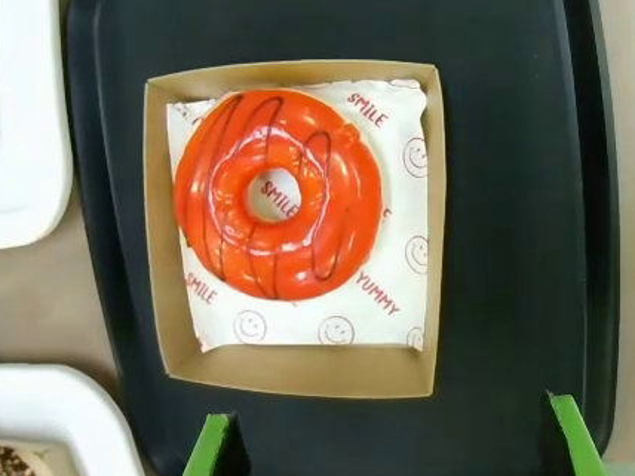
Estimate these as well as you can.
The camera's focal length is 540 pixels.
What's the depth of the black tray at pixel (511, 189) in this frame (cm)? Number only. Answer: 24.1
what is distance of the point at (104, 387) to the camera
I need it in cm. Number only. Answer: 31.3
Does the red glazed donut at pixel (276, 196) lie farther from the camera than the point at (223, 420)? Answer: yes
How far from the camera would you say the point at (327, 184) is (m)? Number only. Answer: 0.226
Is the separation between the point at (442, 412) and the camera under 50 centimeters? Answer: yes
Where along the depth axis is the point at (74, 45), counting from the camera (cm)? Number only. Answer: 26.6
